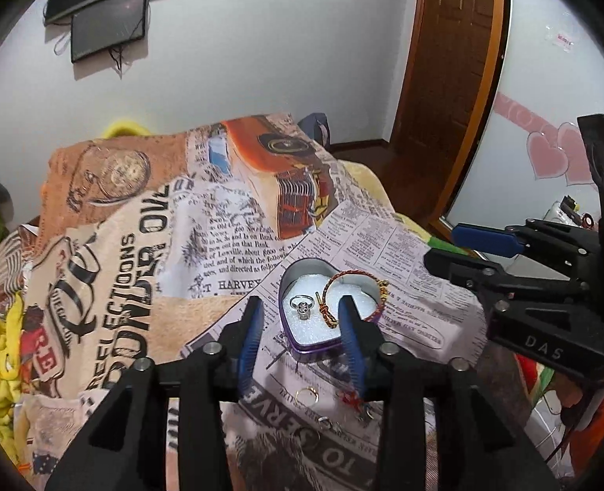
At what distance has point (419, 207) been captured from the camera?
1.418 meters

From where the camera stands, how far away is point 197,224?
27.4 centimetres

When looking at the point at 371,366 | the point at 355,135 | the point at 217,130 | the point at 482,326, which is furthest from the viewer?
the point at 355,135

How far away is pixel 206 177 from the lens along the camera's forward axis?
0.403 m

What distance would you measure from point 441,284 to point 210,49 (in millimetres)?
1372

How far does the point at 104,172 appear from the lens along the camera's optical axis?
0.368m

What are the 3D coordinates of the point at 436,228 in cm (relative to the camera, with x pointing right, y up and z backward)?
(75.0, 9.5, -119.2)

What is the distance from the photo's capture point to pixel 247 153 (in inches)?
22.44

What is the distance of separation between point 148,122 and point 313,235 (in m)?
1.220

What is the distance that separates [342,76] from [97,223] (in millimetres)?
1694

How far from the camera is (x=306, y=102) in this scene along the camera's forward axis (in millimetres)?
1402

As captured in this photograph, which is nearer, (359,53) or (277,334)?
(277,334)

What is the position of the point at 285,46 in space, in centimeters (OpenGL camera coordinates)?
(-9.7, 115.4, -104.1)

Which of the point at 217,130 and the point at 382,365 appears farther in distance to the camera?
the point at 217,130

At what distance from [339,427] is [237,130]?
0.704 meters

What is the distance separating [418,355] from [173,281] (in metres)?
0.250

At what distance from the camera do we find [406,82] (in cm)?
152.2

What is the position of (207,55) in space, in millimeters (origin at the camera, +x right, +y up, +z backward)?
(-487, 973, -882)

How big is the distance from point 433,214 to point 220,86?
4.491 ft

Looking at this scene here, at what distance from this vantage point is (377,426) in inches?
5.64

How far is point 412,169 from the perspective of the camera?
1818 millimetres

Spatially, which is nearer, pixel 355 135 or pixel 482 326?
pixel 482 326

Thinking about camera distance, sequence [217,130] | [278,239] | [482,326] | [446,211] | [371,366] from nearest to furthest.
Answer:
[371,366] < [482,326] < [278,239] < [217,130] < [446,211]
